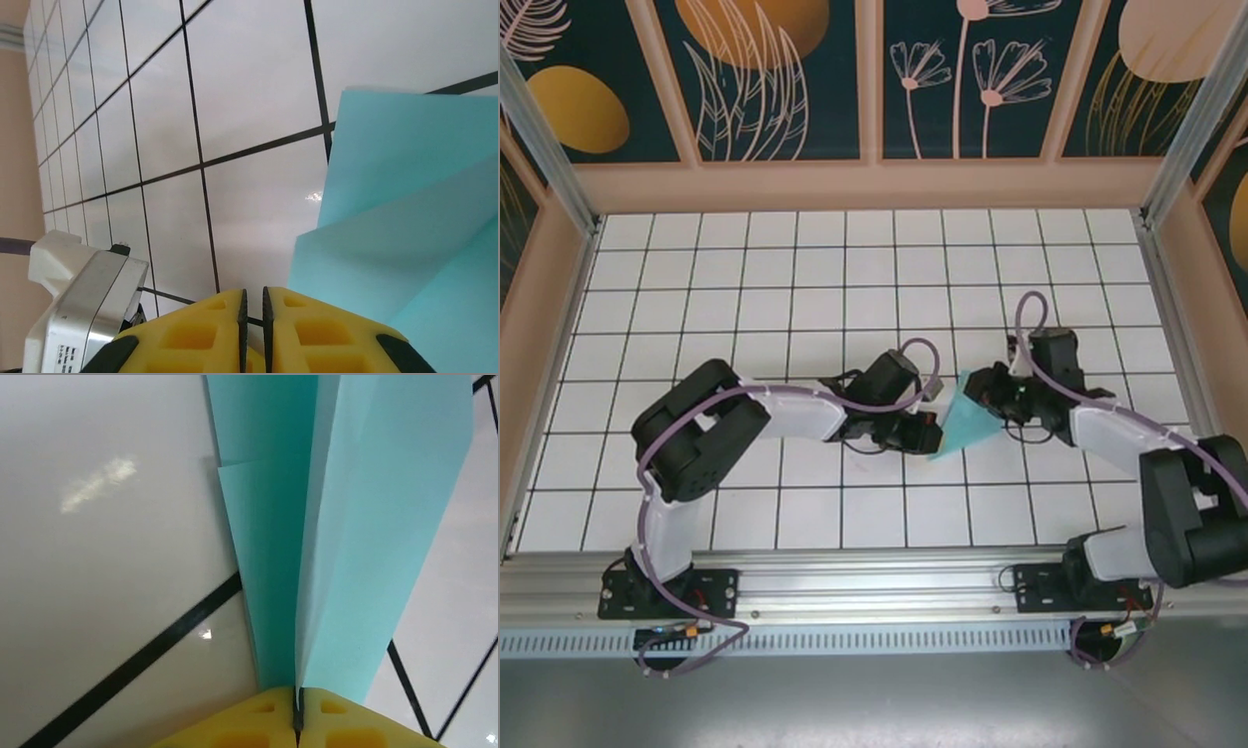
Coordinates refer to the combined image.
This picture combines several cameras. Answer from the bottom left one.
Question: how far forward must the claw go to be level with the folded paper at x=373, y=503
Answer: Around 1.7 in

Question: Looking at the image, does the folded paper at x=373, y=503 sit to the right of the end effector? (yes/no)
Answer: Yes

